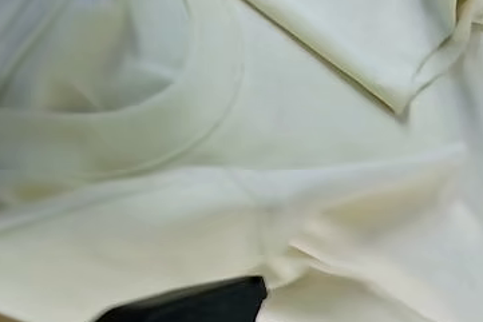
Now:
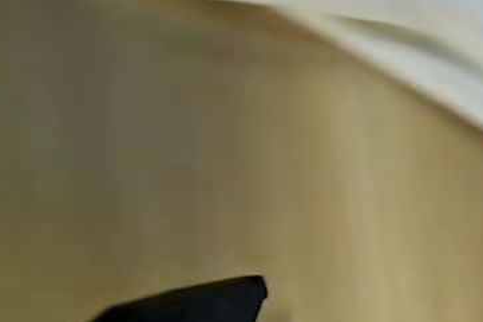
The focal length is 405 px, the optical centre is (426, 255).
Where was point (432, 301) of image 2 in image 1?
out of view
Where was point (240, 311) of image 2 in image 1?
on the gripper
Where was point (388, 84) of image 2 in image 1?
out of view
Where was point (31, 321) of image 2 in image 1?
out of view
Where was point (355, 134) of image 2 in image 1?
out of view
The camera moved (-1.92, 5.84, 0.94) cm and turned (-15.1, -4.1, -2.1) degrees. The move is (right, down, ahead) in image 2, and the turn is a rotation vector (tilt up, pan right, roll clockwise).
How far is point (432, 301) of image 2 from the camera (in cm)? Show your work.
In image 1: out of view, so can't triangulate
Estimated depth ≈ 16.2 cm
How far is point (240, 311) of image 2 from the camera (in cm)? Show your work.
In image 1: it moves with the camera, so can't triangulate
Estimated depth ≈ 8.8 cm
